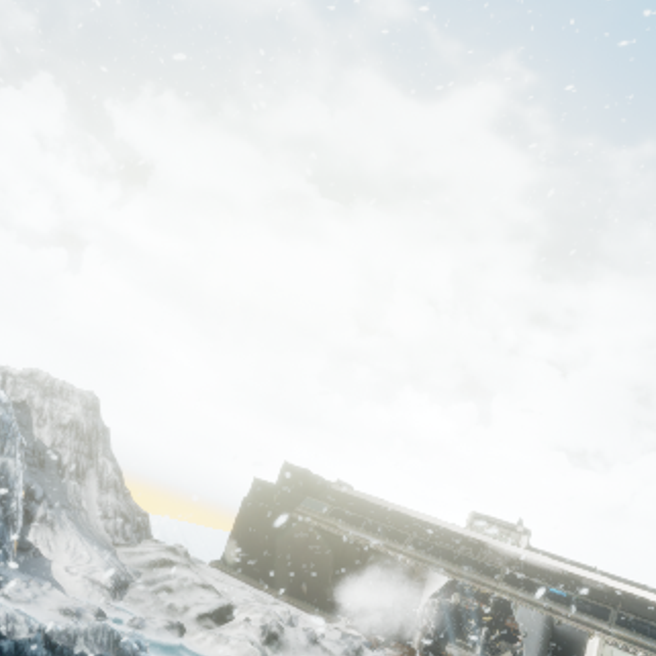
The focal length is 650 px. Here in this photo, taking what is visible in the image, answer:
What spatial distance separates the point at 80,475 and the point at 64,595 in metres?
7.82

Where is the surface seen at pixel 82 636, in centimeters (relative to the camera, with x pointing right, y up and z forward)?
(-463, -581, 1258)

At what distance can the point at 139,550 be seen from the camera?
24388mm

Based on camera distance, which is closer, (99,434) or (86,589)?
(86,589)

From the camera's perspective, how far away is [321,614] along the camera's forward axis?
24178 millimetres

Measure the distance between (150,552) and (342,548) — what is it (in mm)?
7147

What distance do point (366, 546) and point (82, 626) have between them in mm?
13941

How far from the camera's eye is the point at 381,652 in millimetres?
20863

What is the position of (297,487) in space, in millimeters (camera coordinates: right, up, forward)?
(-1411, -7160, 29831)

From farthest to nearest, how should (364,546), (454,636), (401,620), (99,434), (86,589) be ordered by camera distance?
(454,636), (99,434), (364,546), (401,620), (86,589)

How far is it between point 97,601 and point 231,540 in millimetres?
8976

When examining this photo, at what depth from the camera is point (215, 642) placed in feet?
61.0

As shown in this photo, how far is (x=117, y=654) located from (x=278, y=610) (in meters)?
9.36

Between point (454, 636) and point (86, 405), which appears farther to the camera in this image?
point (454, 636)

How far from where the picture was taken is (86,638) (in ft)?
41.4

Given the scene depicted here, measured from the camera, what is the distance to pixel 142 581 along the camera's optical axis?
21875mm

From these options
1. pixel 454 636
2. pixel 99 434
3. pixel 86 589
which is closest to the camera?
pixel 86 589

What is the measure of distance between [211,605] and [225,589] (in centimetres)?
275

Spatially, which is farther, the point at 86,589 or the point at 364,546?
the point at 364,546

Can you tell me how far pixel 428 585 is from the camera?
2314 centimetres

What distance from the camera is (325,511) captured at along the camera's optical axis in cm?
2720

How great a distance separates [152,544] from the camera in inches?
1017

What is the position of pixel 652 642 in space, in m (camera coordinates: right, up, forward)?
(9.83, -9.53, 20.61)
